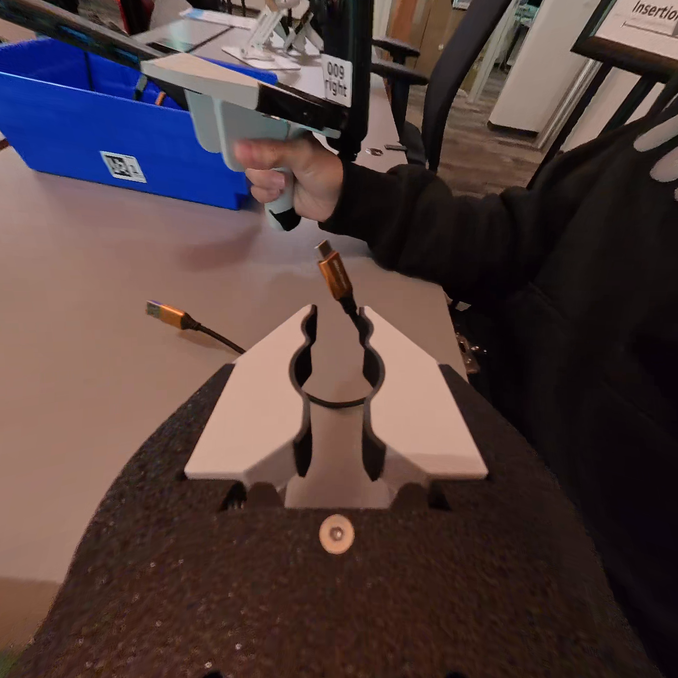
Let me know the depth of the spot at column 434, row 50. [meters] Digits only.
4.023
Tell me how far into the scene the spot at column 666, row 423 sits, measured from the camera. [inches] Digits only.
7.6
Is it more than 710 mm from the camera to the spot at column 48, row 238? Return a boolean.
False
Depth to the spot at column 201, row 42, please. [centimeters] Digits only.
90.2
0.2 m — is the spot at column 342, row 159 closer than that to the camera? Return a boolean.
False
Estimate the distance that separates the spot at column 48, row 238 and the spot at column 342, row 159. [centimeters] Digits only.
31.3
